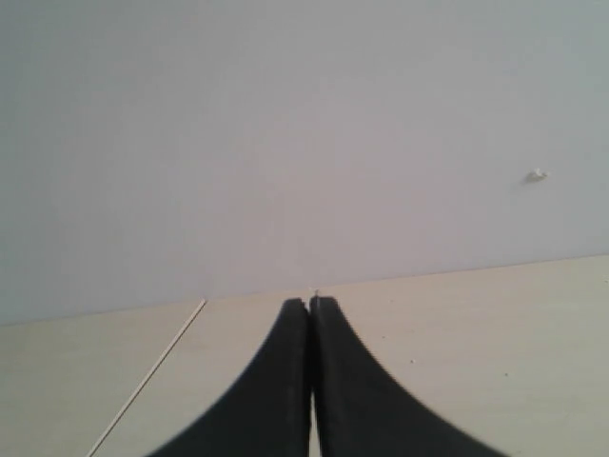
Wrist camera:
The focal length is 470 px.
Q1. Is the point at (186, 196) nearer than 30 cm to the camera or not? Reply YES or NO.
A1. NO

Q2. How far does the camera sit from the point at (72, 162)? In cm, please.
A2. 70.4 cm.

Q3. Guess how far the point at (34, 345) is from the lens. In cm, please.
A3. Around 77.0 cm.

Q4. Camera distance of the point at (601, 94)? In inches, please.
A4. 22.2 in, roughly.

